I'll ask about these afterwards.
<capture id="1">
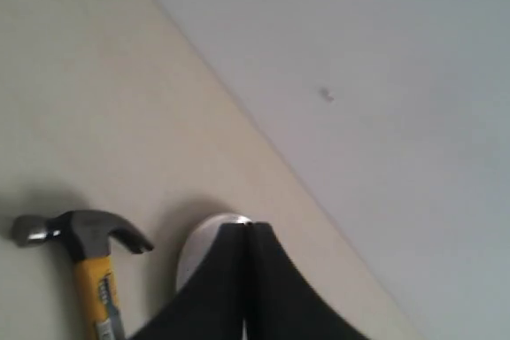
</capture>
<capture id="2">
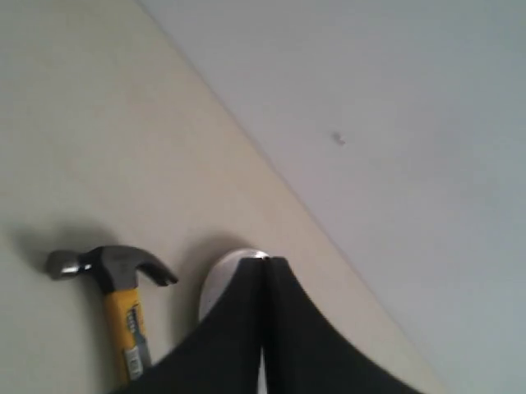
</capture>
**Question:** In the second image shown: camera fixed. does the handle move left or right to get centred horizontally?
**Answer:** right

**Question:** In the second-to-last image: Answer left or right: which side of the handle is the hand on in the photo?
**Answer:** right

